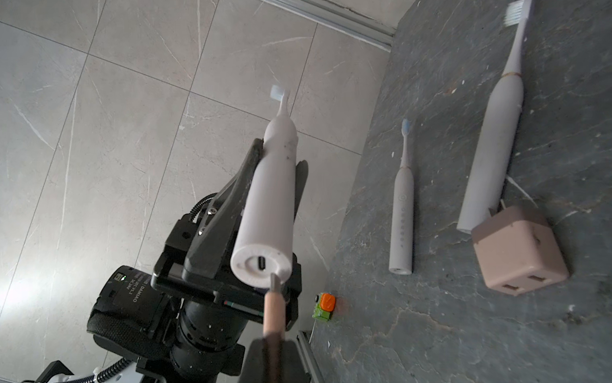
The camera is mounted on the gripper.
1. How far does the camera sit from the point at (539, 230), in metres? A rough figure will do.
about 0.19 m
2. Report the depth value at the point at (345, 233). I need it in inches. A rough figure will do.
about 22 in
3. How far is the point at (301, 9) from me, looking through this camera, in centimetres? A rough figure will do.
about 68 cm
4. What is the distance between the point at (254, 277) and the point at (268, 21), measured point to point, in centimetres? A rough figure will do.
about 71 cm
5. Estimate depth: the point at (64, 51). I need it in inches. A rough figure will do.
about 22 in
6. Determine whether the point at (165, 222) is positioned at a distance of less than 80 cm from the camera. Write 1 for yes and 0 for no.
1
